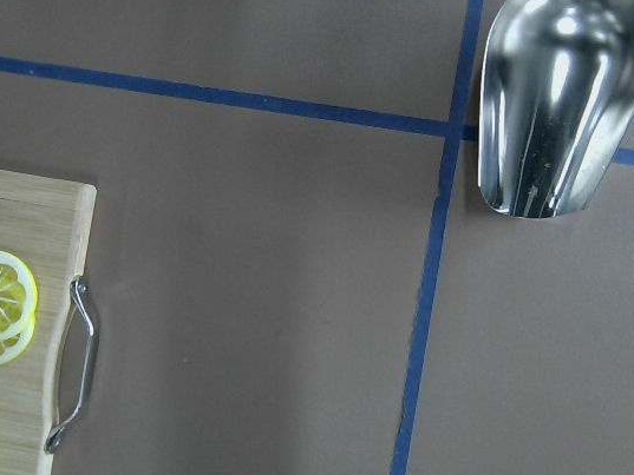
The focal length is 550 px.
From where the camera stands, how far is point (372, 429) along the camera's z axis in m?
0.36

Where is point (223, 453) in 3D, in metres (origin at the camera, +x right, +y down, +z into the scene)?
(-0.062, 0.143, 0.365)

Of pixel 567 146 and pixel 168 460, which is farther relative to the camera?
pixel 168 460

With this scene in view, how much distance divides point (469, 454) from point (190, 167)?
0.858 ft

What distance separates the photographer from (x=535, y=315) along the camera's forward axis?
0.35 m

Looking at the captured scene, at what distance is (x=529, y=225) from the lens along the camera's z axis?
0.35m

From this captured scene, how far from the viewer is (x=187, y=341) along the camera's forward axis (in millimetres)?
364

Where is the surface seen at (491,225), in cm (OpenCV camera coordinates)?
(11.3, -0.8, 35.2)

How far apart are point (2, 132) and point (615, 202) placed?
1.331 feet

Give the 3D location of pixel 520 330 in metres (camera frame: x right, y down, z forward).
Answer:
(0.131, 0.060, 0.353)

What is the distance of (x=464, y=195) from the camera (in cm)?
35.3

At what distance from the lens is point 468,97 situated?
13.85 inches

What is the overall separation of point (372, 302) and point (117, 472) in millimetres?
205

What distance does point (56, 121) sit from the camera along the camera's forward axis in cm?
36.5

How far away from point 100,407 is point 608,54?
38.7 centimetres

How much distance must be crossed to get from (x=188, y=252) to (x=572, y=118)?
254 millimetres

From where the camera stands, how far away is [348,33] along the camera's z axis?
35.4 centimetres

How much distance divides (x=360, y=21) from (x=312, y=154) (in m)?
0.09

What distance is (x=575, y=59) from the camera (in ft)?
1.04

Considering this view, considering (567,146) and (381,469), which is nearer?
(567,146)

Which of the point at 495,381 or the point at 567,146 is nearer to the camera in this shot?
the point at 567,146
